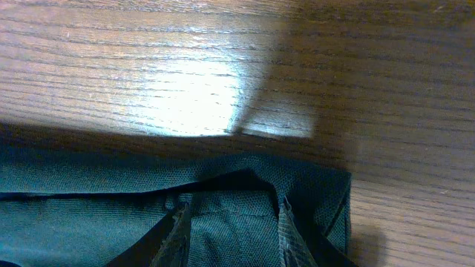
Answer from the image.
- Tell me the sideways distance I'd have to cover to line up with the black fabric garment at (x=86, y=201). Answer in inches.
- Left by 3.0 in.
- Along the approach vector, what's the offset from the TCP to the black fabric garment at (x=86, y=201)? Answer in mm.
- 23 mm.
